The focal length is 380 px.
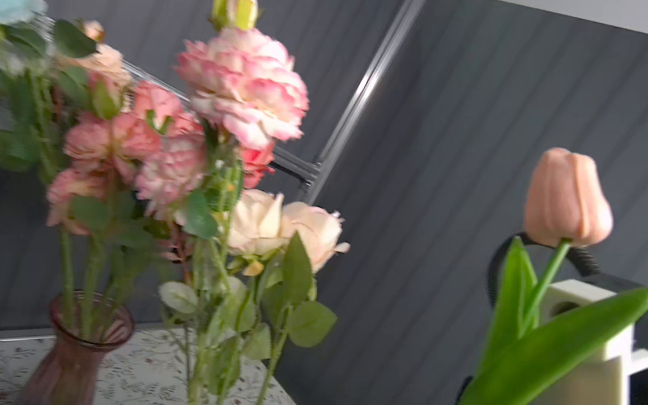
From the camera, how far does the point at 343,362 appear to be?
0.89m

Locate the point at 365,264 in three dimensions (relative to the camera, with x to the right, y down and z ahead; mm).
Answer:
(93, 142, 912)

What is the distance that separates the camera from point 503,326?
16.8 cm

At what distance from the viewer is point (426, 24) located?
0.95 m

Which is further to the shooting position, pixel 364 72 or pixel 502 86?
pixel 364 72

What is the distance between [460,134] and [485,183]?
0.370 feet

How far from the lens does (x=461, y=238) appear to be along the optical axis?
2.685 feet

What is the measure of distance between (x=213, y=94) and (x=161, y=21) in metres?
0.45

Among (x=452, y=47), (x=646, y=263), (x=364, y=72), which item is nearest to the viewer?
(x=646, y=263)

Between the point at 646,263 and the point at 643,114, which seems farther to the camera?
the point at 643,114

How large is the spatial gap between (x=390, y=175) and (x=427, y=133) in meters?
0.11

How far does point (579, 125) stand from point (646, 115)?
87 millimetres

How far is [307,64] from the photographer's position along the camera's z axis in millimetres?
825

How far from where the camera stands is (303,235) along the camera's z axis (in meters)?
0.33

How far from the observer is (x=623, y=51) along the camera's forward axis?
752 mm

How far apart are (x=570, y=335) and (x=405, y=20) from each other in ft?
3.02

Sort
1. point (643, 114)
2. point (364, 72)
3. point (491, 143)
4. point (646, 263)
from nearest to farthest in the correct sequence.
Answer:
point (646, 263), point (643, 114), point (491, 143), point (364, 72)

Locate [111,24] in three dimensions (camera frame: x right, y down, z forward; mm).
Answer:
(-292, -226, 514)

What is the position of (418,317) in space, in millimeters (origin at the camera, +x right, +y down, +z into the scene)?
(199, 234, 829)

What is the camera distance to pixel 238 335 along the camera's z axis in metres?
0.28

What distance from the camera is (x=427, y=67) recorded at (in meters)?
0.93

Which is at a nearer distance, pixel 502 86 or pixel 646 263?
pixel 646 263

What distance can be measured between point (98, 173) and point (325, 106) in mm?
671
